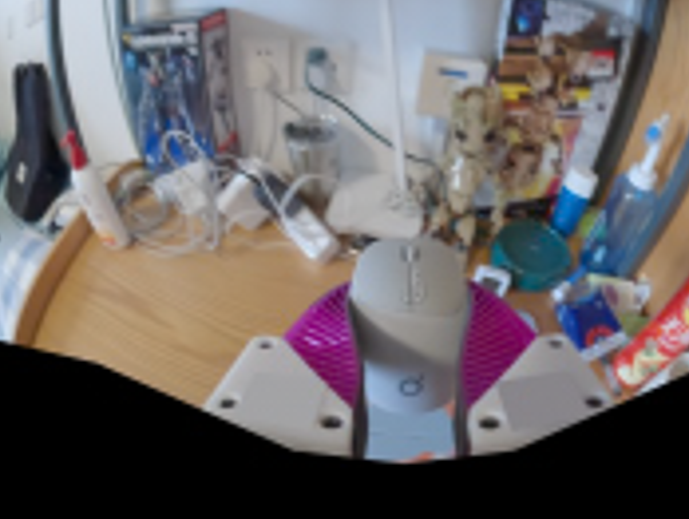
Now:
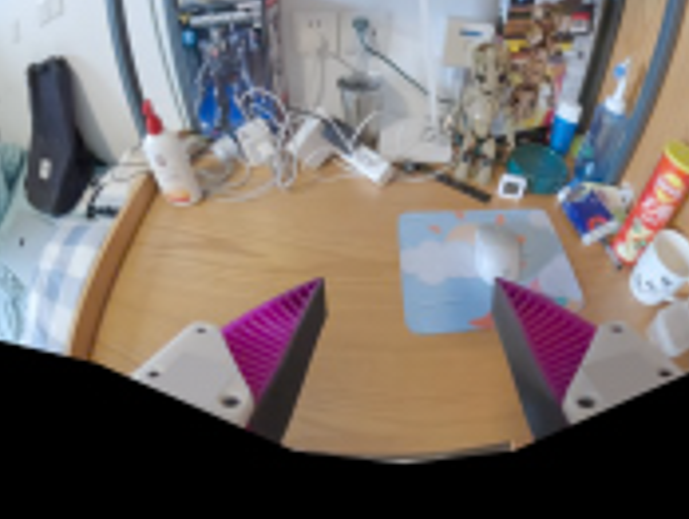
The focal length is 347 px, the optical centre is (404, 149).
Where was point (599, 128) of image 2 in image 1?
[618, 205]
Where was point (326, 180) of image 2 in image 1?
[259, 247]
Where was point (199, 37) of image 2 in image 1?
[139, 61]
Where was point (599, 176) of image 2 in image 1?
[612, 266]
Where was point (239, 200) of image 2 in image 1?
[164, 254]
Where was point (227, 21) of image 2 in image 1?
[164, 46]
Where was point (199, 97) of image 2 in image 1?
[142, 128]
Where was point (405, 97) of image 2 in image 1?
[372, 149]
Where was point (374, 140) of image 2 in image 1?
[325, 203]
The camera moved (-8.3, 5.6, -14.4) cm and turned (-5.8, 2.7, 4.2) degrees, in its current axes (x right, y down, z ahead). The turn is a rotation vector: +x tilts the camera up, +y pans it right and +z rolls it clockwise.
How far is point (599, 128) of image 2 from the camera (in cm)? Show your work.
Same point in image 1: (618, 205)
Lens distortion: too large to triangulate
Depth by eye ≈ 56.1 cm
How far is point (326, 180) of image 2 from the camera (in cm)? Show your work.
Same point in image 1: (259, 247)
Lens distortion: too large to triangulate
Depth by eye ≈ 60.7 cm
